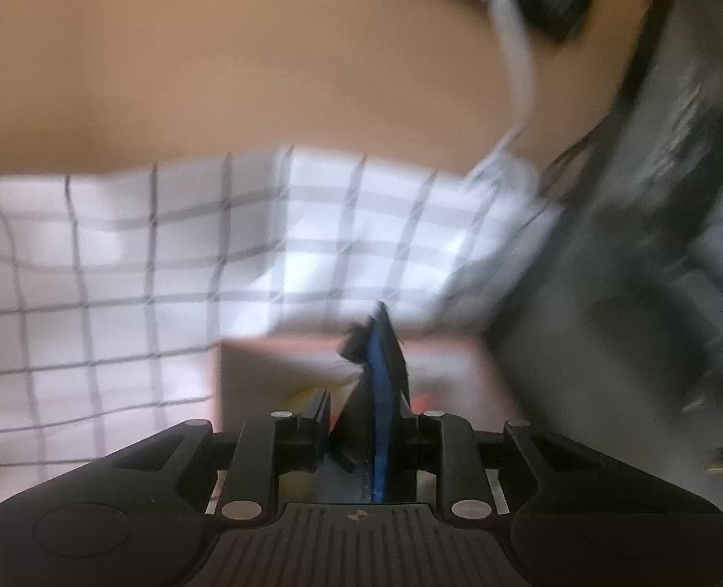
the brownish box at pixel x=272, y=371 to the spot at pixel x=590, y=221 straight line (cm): 25
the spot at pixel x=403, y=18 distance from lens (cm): 20
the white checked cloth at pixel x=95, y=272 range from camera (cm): 19
